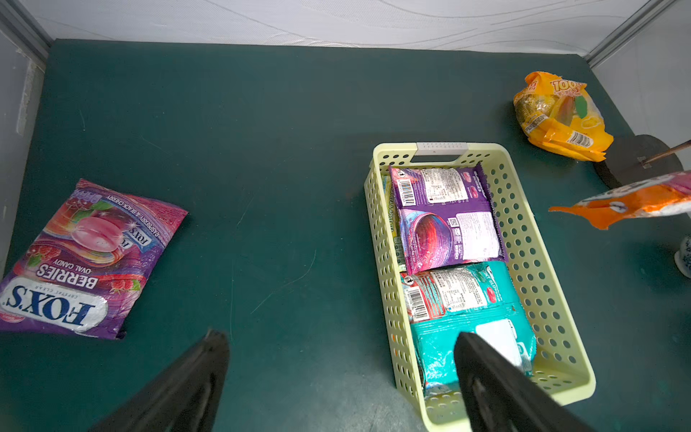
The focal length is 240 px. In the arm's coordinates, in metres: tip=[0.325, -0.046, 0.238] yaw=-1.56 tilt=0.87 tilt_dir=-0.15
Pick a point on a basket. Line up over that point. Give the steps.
Basket: pixel (565, 377)
Going straight down, the gripper lands at: (308, 325)
Offset right in the picture: about 0.289 m
Offset up in the picture: about -0.053 m
Picture right, in the arm's axes = (cos(yaw), sin(yaw)) = (cos(-1.56), sin(-1.56)) = (0.011, -1.000)
Picture up, in the arm's axes = (-sin(yaw), cos(yaw)) = (1.000, 0.011)
Move = offset right * picture right + offset up * picture up = 0.289 * (0.011, -1.000) + (-0.053) * (1.000, 0.011) = (-0.050, -0.290) m
Target = tip + move = (0.325, -0.046) + (-0.050, -0.290) = (0.275, -0.336) m
Length of the move = sqrt((-0.050)^2 + (-0.290)^2) = 0.294 m
Already lined up (within 0.02 m)? 0.294 >= 0.02, so no
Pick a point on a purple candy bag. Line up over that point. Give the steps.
Purple candy bag: pixel (450, 230)
Going straight down, the gripper lands at: (308, 325)
Offset right in the picture: about 0.168 m
Offset up in the picture: about 0.102 m
Picture right, in the arm's axes = (cos(yaw), sin(yaw)) = (cos(-1.56), sin(-1.56)) = (0.011, -1.000)
Picture up, in the arm's axes = (-sin(yaw), cos(yaw)) = (1.000, 0.011)
Move = offset right * picture right + offset up * picture up = 0.168 * (0.011, -1.000) + 0.102 * (1.000, 0.011) = (0.104, -0.167) m
Target = tip + move = (0.325, -0.046) + (0.104, -0.167) = (0.429, -0.213) m
Length of the move = sqrt(0.104^2 + (-0.167)^2) = 0.197 m
Already lined up (within 0.02 m)? 0.197 >= 0.02, so no
